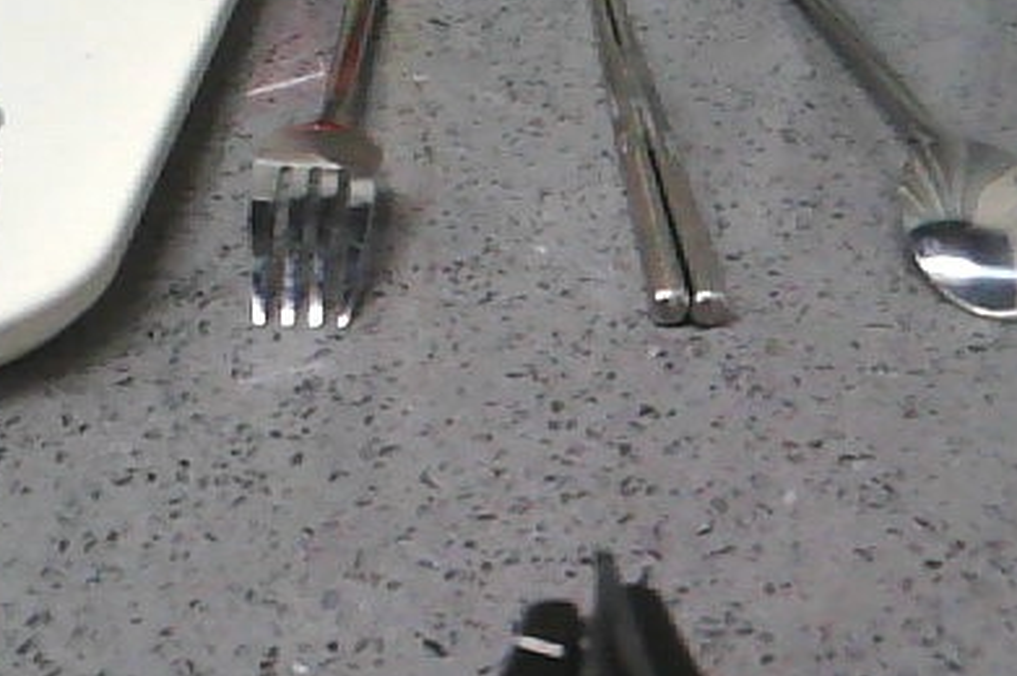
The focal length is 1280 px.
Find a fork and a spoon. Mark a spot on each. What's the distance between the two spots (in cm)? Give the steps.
Fork: pixel (316, 167), depth ≈ 24.1 cm
Spoon: pixel (992, 243), depth ≈ 24.8 cm
Gap in the image plane ≈ 13.0 cm
Depth gap = 24.8 − 24.1 = 0.7 cm
Straight-line distance = √(gap in the image plane² + depth gap²) = √(13.0² + 0.7²) = 13.0 cm
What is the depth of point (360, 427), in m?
0.204
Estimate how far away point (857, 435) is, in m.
0.211
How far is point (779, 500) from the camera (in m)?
0.197
